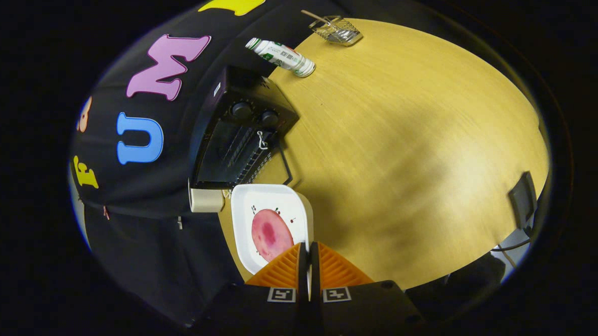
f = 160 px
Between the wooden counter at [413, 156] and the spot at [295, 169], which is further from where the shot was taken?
The spot at [295, 169]
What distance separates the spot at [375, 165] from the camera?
24.4 cm
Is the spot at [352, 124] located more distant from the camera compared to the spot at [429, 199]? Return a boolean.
True
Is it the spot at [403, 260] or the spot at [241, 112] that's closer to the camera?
The spot at [403, 260]
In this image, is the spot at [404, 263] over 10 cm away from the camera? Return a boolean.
True
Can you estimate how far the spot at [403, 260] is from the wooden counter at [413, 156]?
19.5 cm
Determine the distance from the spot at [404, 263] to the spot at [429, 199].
12.8 cm
